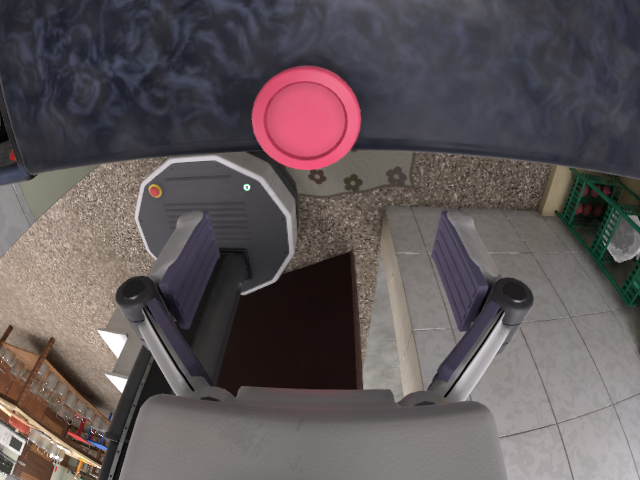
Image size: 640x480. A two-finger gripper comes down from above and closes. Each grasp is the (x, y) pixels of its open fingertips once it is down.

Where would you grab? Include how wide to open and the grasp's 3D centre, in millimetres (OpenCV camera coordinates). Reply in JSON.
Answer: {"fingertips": [[251, 95], [365, 125]], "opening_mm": 90, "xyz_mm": [-8, -98, 230]}

